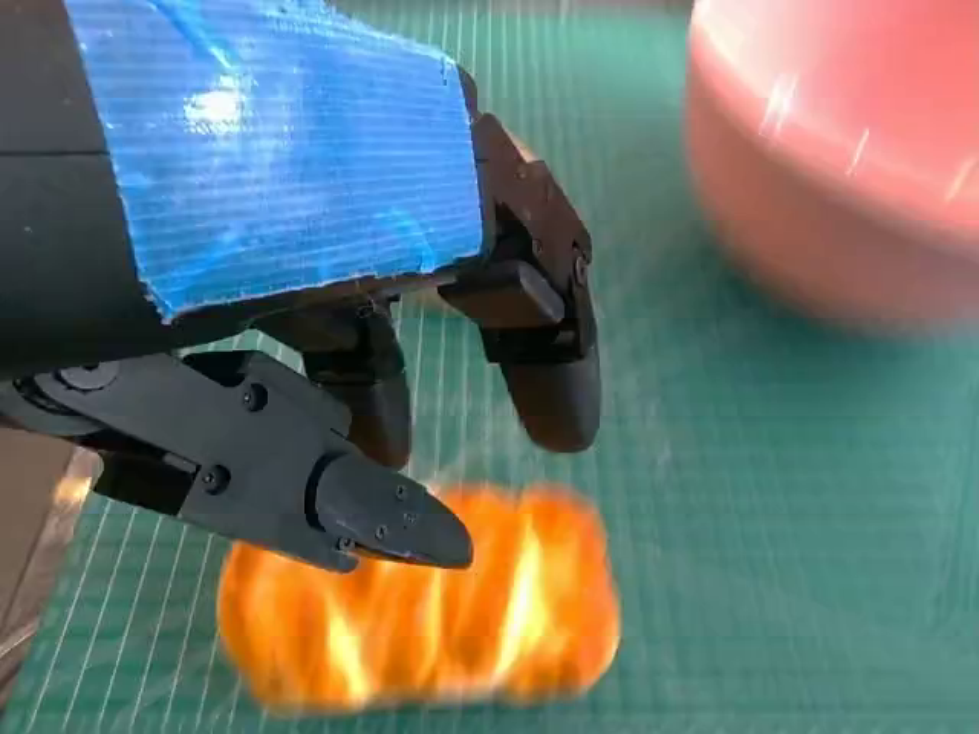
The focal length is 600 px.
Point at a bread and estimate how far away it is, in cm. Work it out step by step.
Position in the image: (421, 621)
Opposite edges: (218, 608), (613, 587)
Size in the image = sqrt((613 - 218)**2 + (608 - 587)**2) = 396 px
Real size ~ 10.9 cm
Depth = focal length * real size / size in the image = 600 * 10.9 / 396 = 16.5 cm
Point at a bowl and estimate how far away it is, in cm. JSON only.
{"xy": [842, 167], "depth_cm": 17.5}
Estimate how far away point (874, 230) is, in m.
0.182
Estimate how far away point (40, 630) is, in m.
0.188
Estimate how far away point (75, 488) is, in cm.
21.3
